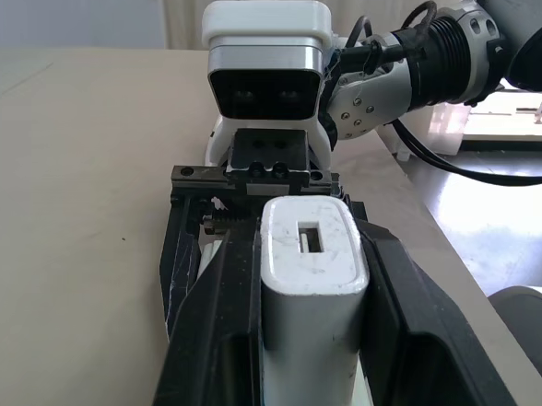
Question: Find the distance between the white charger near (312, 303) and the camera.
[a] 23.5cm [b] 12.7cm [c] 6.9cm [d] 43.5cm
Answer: [c] 6.9cm

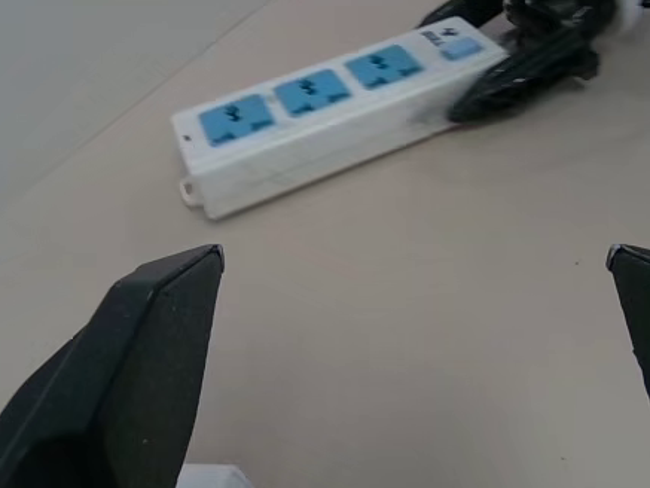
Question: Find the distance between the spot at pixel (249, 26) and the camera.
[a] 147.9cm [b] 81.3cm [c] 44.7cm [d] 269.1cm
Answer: [c] 44.7cm

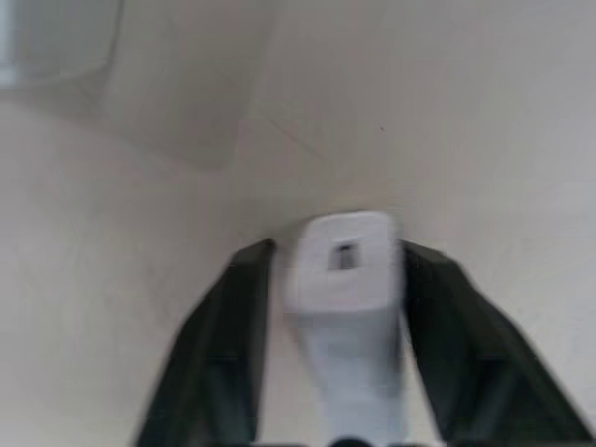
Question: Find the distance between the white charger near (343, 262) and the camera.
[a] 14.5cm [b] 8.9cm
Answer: [b] 8.9cm

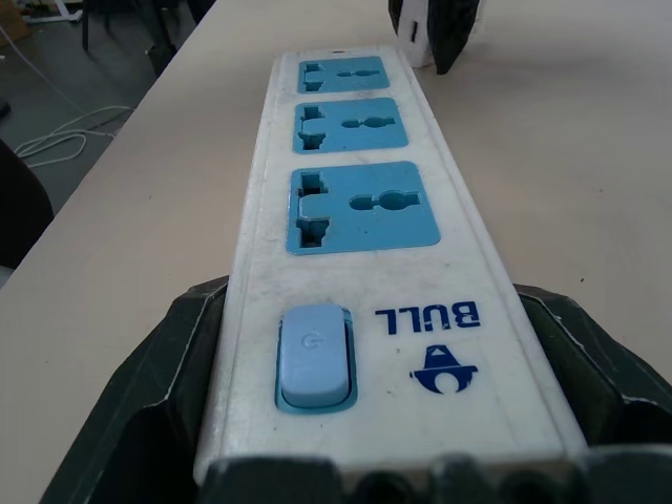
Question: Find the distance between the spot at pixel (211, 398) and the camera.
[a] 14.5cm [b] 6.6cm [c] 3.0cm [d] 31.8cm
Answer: [b] 6.6cm

